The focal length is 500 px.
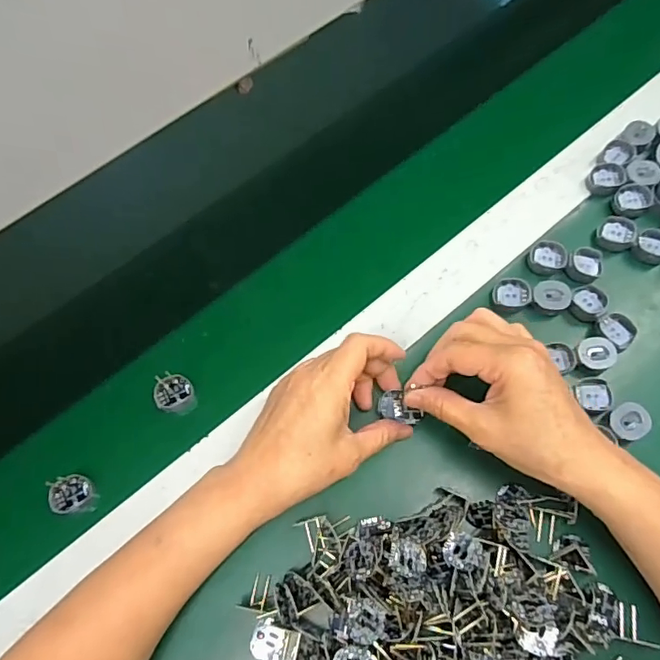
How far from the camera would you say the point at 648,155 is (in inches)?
17.28

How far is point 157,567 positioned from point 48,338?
0.57m

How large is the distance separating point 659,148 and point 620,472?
0.31m

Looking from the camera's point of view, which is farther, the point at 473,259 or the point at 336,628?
the point at 473,259

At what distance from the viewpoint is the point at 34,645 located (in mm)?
278

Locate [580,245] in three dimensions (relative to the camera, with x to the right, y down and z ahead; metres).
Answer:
(0.208, -0.070, 0.414)

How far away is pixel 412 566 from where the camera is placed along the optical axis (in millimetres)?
313

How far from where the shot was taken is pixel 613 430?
35.2 centimetres

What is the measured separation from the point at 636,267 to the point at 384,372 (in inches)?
9.18

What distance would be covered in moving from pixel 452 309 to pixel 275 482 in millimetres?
201

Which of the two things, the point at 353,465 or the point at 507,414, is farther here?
the point at 353,465

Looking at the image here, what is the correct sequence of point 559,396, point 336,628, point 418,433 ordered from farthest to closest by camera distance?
point 418,433 → point 336,628 → point 559,396

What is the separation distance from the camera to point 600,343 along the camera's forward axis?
1.226 ft

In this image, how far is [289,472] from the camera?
307mm

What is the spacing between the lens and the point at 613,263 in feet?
1.36

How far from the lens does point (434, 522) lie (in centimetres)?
33.1

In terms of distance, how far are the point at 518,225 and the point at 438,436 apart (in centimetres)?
19.6

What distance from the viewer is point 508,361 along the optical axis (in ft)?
0.98

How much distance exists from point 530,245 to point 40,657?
0.44 m

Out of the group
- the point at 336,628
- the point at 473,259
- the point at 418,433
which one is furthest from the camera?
the point at 473,259

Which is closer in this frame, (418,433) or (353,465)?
(353,465)

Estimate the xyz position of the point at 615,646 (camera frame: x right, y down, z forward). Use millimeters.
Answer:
(182, 202, 313)

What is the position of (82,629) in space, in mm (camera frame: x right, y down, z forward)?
(-137, 166, 276)
